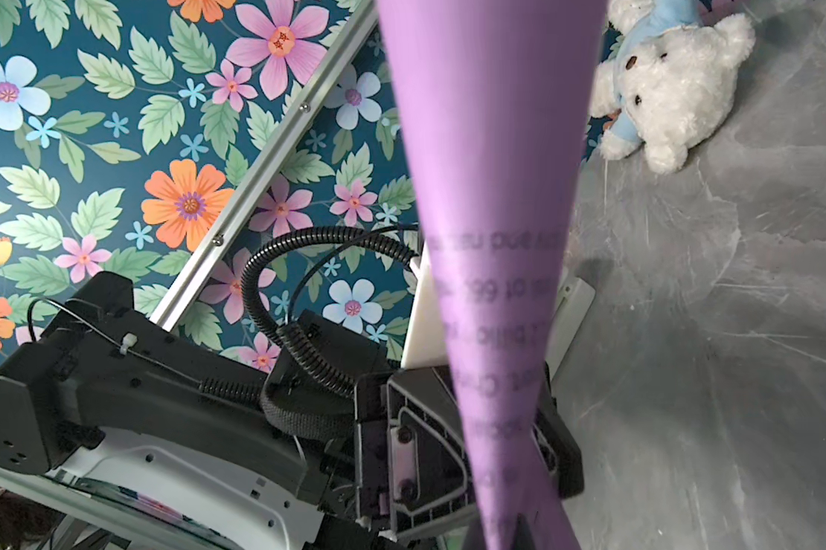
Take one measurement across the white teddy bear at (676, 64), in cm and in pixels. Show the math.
Actual span ≈ 12.0 cm
Opposite edges: (616, 53), (737, 75)
Span in the image = √((737 − 616)² + (75 − 53)²) = 123 px
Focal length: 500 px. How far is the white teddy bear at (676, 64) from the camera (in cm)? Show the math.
Depth = focal length × actual span / span in the image = 500 × 12.0 / 123 = 48.8 cm
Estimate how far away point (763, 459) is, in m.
0.30
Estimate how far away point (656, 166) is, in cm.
54.4
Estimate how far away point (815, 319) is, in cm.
32.1
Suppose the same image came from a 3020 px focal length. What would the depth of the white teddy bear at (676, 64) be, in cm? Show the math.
Depth = focal length × actual span / span in the image = 3020 × 12.0 / 123 = 294.6 cm
